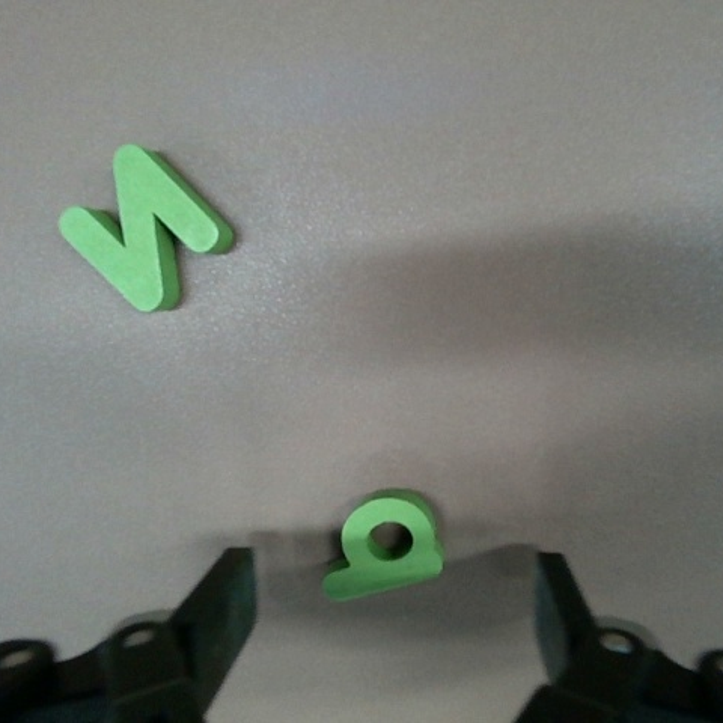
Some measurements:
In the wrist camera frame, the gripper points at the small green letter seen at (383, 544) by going up.
